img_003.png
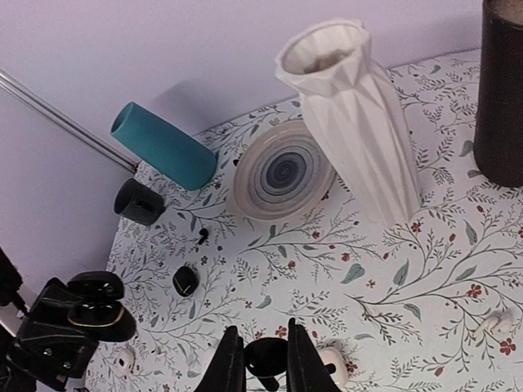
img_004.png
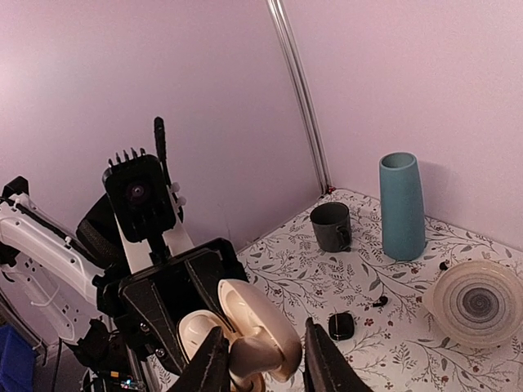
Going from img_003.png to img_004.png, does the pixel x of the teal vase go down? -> no
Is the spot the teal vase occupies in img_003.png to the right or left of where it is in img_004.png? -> left
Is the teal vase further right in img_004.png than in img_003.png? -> yes
